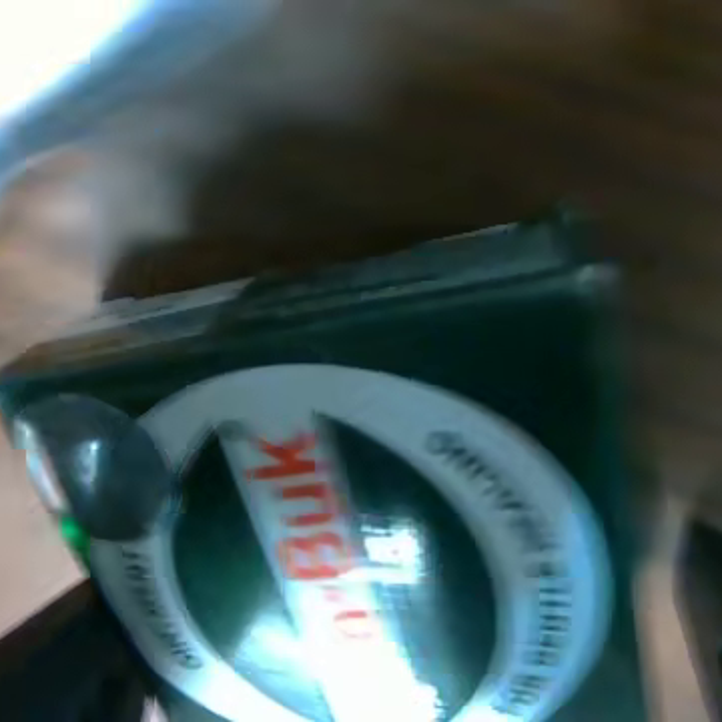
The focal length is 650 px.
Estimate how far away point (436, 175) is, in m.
0.07
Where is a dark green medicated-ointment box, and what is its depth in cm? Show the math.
Location: (319, 440)
Opposite edges: (55, 512), (627, 467)
Span in the image = √((627 - 55)² + (512 - 467)²) = 574 px
Physical span ≈ 5.7 cm
Depth = focal length · physical span / span in the image = 650 · 5.7 / 574 = 6.5 cm
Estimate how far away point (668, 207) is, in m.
0.07
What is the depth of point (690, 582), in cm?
9.5
